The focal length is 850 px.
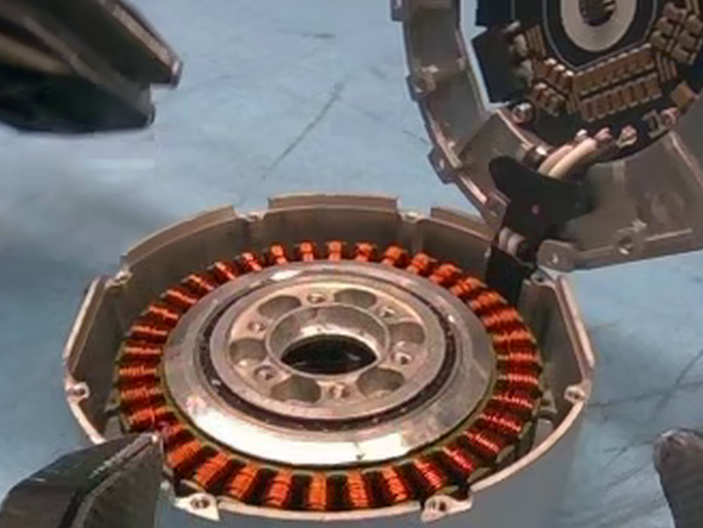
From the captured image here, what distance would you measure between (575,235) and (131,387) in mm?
87

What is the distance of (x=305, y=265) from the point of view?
181mm

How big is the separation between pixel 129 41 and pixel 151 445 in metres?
0.129

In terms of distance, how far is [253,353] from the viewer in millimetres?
158

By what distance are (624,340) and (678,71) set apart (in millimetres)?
76

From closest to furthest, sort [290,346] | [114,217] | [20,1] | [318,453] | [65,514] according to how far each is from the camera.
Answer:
[65,514] < [318,453] < [290,346] < [20,1] < [114,217]

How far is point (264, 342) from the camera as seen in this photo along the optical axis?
0.160 m

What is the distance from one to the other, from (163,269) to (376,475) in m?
0.069

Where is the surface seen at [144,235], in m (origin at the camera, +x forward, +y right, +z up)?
(0.247, -0.060, 0.008)

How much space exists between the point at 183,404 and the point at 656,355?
0.365 feet

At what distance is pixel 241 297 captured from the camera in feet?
0.564

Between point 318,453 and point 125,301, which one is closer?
point 318,453

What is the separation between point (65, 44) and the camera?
0.622 ft

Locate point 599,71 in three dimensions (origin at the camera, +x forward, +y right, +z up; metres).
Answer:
(0.156, 0.044, 0.033)

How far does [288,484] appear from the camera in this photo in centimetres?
13.2

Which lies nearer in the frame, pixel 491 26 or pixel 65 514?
pixel 65 514

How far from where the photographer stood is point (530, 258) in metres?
0.170

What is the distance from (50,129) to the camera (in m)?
0.201

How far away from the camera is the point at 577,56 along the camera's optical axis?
16.0 centimetres

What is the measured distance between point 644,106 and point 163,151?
18.0 centimetres

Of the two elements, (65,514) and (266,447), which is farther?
(266,447)

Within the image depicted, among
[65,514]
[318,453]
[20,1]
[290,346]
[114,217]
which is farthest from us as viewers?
[114,217]

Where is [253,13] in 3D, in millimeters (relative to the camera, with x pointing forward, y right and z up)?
(399, -45, 112)
